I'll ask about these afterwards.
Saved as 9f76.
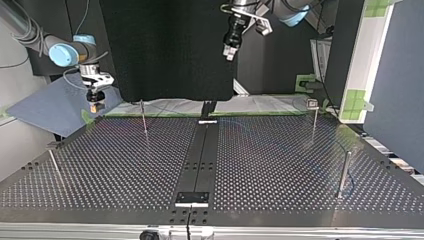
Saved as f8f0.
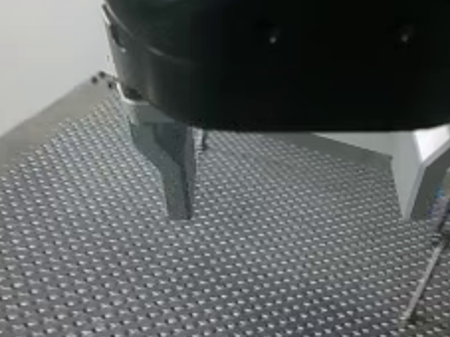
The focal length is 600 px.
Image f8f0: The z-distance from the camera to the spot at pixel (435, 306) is 708 millimeters.
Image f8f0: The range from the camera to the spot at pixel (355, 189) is 913 millimeters.
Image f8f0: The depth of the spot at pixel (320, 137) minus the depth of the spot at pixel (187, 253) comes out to 325 millimeters.
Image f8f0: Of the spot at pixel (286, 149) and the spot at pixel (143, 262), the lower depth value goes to the spot at pixel (143, 262).
